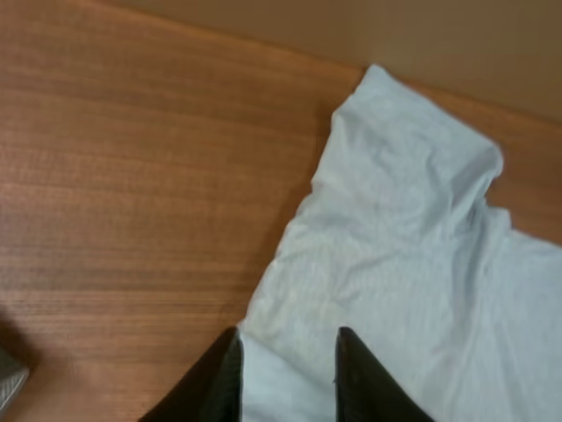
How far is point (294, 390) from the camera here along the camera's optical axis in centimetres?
23.8

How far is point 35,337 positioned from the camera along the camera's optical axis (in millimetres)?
212

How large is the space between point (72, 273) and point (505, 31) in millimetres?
393

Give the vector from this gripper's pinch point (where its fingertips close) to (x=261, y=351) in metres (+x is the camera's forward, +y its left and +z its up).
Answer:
(0.147, 0.014, -0.055)

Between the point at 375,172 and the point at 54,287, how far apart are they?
250 millimetres

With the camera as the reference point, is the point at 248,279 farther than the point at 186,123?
No

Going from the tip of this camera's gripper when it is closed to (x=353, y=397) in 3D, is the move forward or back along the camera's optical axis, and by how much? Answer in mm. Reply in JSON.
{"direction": "back", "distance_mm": 25}

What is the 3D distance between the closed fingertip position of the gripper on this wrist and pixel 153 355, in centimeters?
15.9

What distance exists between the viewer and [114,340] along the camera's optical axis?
22.2 centimetres

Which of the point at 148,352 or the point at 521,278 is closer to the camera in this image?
the point at 148,352

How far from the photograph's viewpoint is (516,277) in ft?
1.07

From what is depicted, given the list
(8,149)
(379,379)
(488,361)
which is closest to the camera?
(379,379)

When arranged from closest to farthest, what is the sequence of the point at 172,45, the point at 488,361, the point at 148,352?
the point at 148,352 → the point at 488,361 → the point at 172,45

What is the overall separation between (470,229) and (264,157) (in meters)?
0.19

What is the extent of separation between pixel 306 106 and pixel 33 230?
9.00 inches

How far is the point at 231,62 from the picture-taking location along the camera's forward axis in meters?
0.33

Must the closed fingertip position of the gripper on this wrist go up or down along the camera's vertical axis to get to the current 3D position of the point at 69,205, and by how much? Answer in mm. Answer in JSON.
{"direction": "up", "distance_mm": 37}

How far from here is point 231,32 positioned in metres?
0.34

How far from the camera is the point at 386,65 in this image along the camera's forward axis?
14.71 inches

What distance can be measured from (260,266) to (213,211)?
0.169 ft

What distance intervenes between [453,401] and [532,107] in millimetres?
340

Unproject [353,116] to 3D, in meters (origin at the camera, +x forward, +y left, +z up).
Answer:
(0.341, -0.065, 0.085)

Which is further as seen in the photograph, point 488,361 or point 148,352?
point 488,361

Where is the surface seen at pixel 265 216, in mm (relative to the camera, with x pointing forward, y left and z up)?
(283, 11, -4)

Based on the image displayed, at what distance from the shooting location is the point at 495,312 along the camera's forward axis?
306 mm

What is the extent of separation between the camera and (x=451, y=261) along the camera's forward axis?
31.3cm

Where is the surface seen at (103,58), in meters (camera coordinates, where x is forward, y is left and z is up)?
(0.299, 0.138, 0.119)
